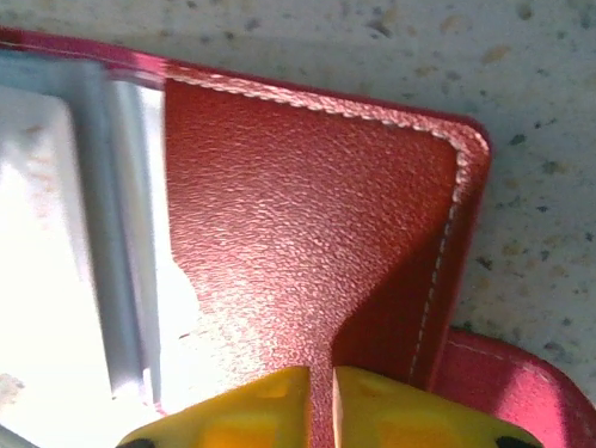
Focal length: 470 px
<question>Using depth, how far is the spot at column 75, row 203 from the spot at column 203, row 40? No need to be exact. Tell me briefly.</question>
<answer>Approximately 4 cm.</answer>
<question>Need depth of the spot at column 34, row 170 from the camera. No need to be exact. Tell me briefly.</question>
<answer>Maybe 10 cm.</answer>
<question>distance from camera to the spot at column 158, row 104? No need to be exact. Tell me briefly.</question>
<answer>I'd say 9 cm.</answer>
<question>The spot at column 479, row 235 or the spot at column 75, row 203: which one is nearer the camera? Tell me briefly.</question>
<answer>That's the spot at column 479, row 235.</answer>
<question>Please report the distance between the lens and the spot at column 309, row 331. No need to be exact. Tell me briefly.</question>
<answer>Maybe 10 cm.</answer>
